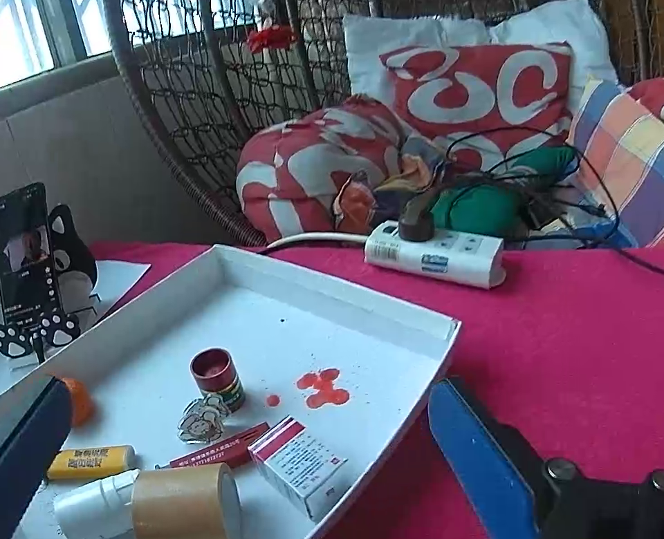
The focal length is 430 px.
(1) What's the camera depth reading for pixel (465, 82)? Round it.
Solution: ~28 inches
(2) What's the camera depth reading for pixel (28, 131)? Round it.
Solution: ~19 inches
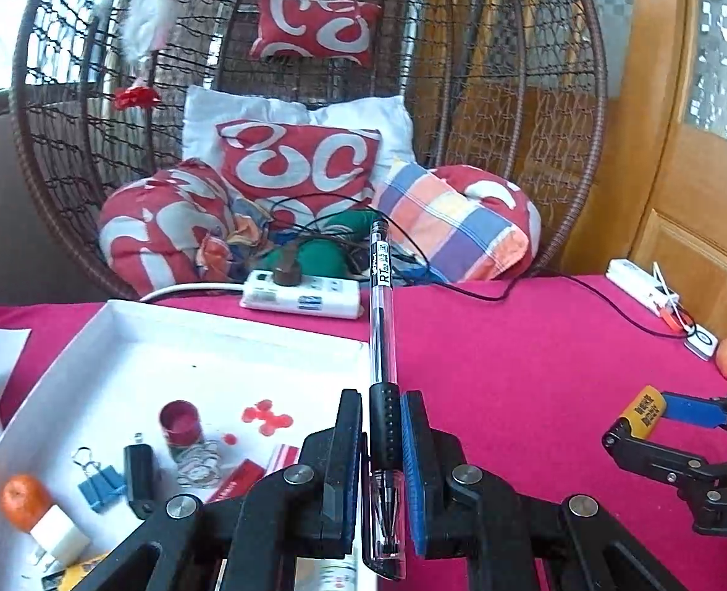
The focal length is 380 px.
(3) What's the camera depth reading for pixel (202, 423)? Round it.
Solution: ~10 inches
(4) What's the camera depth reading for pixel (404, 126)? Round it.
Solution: ~35 inches
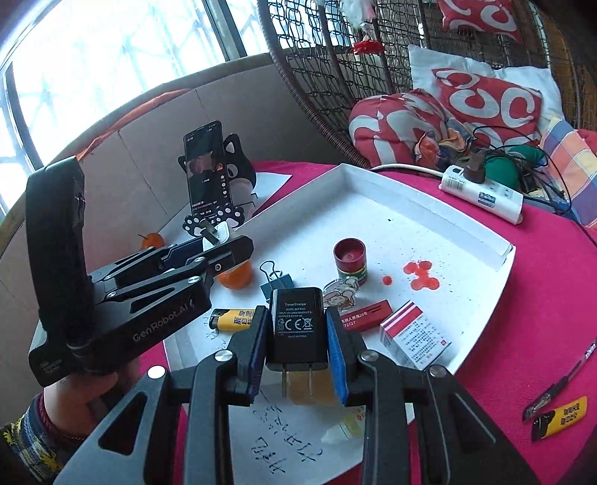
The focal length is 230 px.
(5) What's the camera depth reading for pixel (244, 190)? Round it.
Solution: ~14 inches
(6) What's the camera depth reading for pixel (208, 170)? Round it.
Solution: ~12 inches
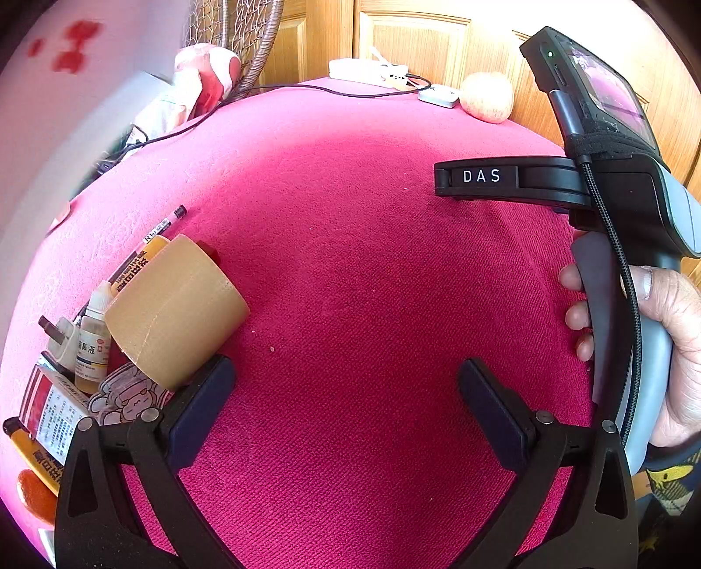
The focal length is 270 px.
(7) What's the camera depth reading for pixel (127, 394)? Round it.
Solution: ~4 inches
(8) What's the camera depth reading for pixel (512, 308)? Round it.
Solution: ~5 inches
